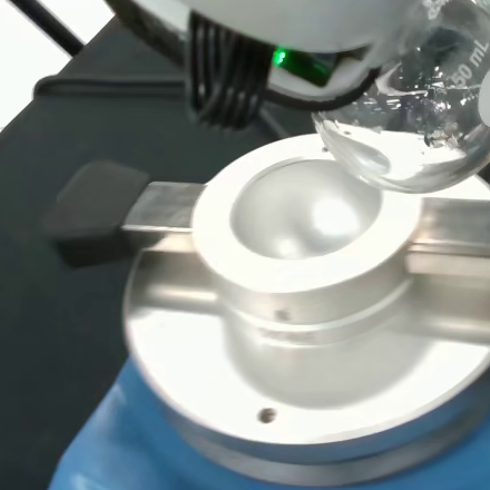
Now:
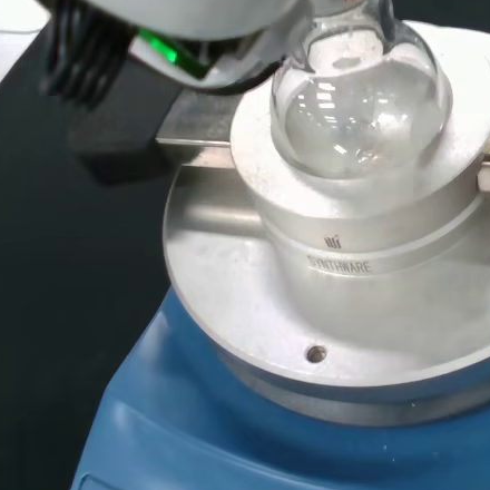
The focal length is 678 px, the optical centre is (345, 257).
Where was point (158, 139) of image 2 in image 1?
[124, 227]
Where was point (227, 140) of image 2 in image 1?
[189, 227]
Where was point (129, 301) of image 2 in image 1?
[79, 382]
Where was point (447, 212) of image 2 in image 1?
[382, 289]
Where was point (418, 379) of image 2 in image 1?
[358, 436]
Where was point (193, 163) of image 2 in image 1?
[155, 247]
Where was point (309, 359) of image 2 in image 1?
[261, 420]
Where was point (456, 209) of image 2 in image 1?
[389, 287]
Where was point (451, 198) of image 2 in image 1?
[385, 277]
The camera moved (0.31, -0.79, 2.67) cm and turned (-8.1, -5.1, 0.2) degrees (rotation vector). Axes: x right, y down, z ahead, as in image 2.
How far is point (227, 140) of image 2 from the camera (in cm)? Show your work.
Same point in image 1: (189, 227)
Lens distortion: small
With the camera's turn undone = (189, 227) rotated by (8.1, 5.1, -0.2) degrees = (249, 131)
Disparity in x = 249 - 227 = 22 px
Pixels from centre = 249 - 345 = -96 px
Depth = (focal length × move right - pixels from centre × move ahead) / disparity = (678 × 0.31 - (-96) × 2.67) / 22 = (210.18 - (-256.32)) / 22 = 466.5 / 22 = 21.2 cm
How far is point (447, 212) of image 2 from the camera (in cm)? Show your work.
Same point in image 1: (382, 289)
Lens distortion: small
With the camera's turn undone = (382, 289) rotated by (8.1, 5.1, -0.2) degrees = (443, 192)
Disparity in y = 192 - 212 = -20 px
Pixels from centre = 192 - 257 = -65 px
Depth = (focal length × move down - pixels from centre × move ahead) / disparity = (678 × (-0.79) - (-65) × 2.67) / (-20) = (-535.62 - (-173.55)) / (-20) = -362.07 / (-20) = 18.1 cm
